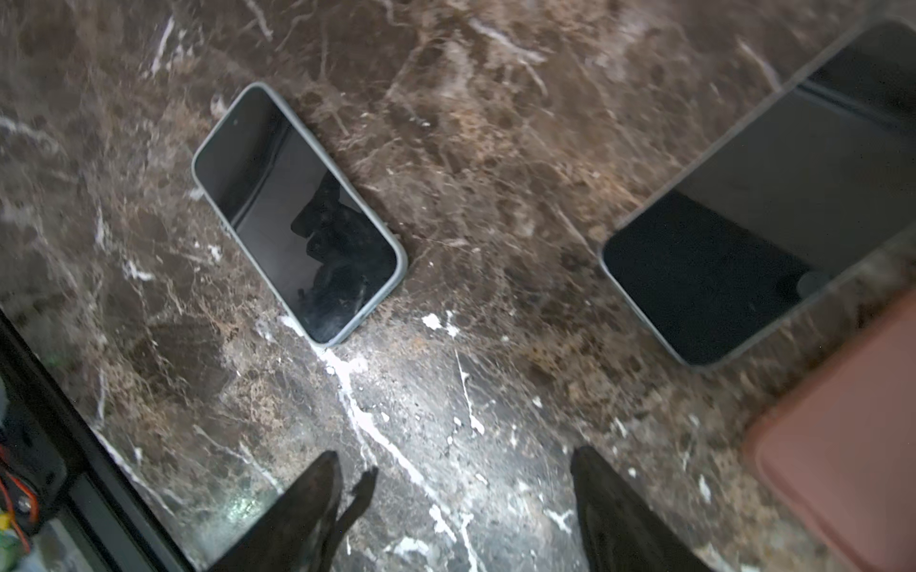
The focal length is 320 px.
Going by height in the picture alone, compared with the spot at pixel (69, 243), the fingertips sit lower.
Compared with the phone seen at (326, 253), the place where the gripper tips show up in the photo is lower.
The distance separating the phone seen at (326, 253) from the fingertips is 5.3 inches.
